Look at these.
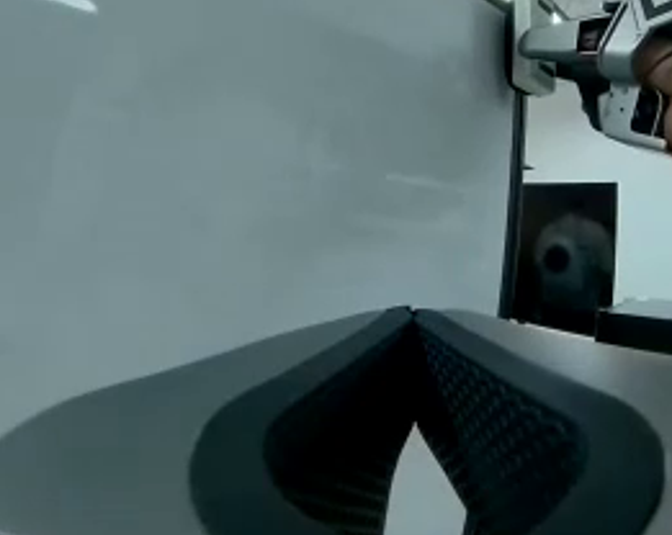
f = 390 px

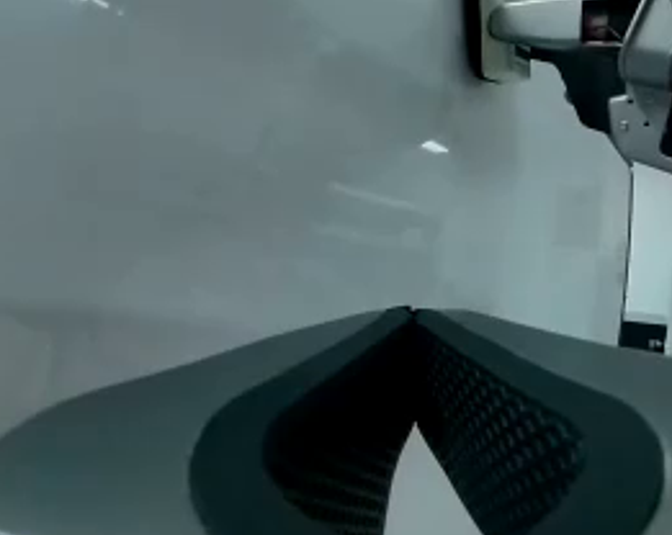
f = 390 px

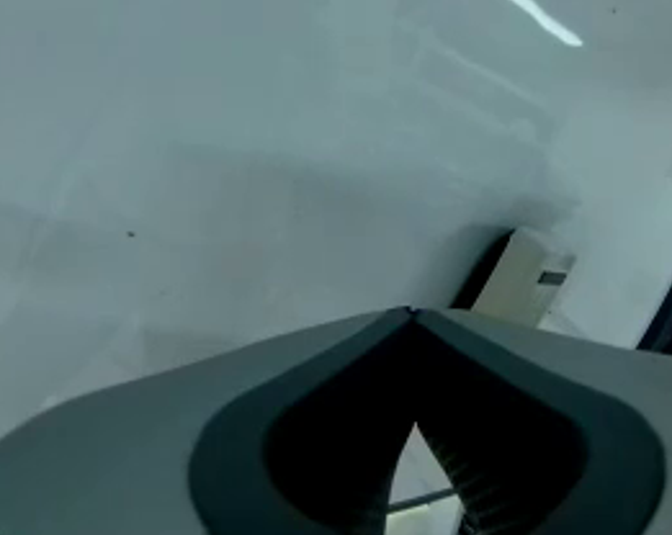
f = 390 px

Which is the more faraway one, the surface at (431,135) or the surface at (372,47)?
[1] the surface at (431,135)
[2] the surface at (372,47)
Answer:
1
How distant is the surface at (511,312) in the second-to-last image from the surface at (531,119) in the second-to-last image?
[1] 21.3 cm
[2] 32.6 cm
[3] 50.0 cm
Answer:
1
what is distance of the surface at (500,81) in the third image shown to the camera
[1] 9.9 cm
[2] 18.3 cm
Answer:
2
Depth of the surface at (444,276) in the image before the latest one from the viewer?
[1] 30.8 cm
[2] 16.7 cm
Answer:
1
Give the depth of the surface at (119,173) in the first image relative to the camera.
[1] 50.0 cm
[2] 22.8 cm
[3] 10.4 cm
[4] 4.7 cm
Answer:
2
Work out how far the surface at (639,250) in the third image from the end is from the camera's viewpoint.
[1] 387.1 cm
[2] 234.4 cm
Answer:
2
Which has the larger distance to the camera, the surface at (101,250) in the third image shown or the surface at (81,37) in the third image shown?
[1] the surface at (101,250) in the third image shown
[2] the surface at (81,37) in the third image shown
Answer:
1
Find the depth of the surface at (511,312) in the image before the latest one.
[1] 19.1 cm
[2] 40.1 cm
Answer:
2
